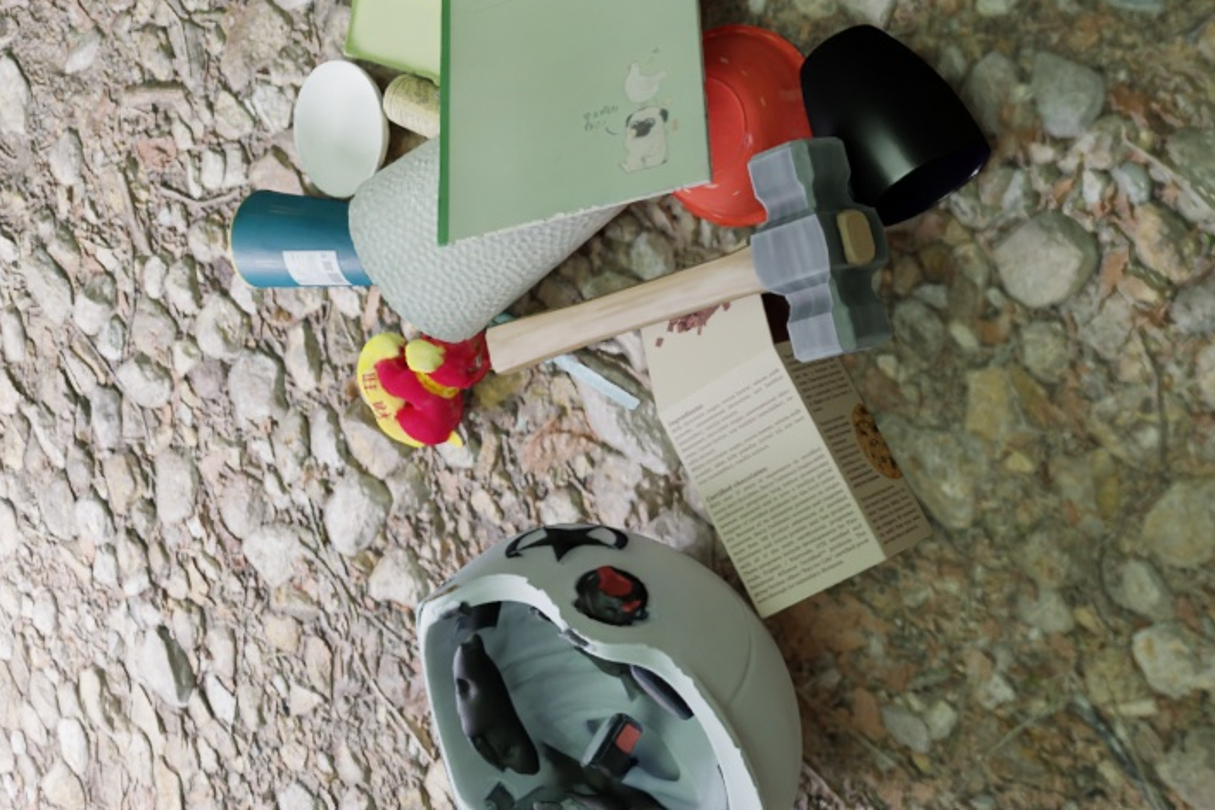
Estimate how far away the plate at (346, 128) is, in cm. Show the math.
Edge pixels: (340, 59), (340, 199)
True size across the line of sight ≈ 10.7 cm
Size in pixels = 199 - 59 = 140 px
Focal length ≈ 1580 px
Depth = focal length * true size / size in pixels = 1580 * 10.7 / 140 = 120.8 cm
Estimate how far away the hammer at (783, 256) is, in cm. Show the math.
Edge pixels: (484, 333), (886, 310)
True size across the line of sight ≈ 24.8 cm
Size in pixels = sqrt((886 - 484)^2 + (333 - 310)^2) = 403 px
Depth = focal length * true size / size in pixels = 1580 * 24.8 / 403 = 97.2 cm
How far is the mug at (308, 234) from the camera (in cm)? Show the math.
Edge pixels: (229, 243), (353, 243)
True size across the line of sight ≈ 9.5 cm
Size in pixels = 353 - 229 = 124 px
Depth = focal length * true size / size in pixels = 1580 * 9.5 / 124 = 121.0 cm
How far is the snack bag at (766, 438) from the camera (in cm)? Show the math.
Edge pixels: (706, 311), (848, 579)
True size across the line of sight ≈ 18.7 cm
Size in pixels = sqrt((848 - 706)^2 + (579 - 311)^2) = 303 px
Depth = focal length * true size / size in pixels = 1580 * 18.7 / 303 = 97.5 cm
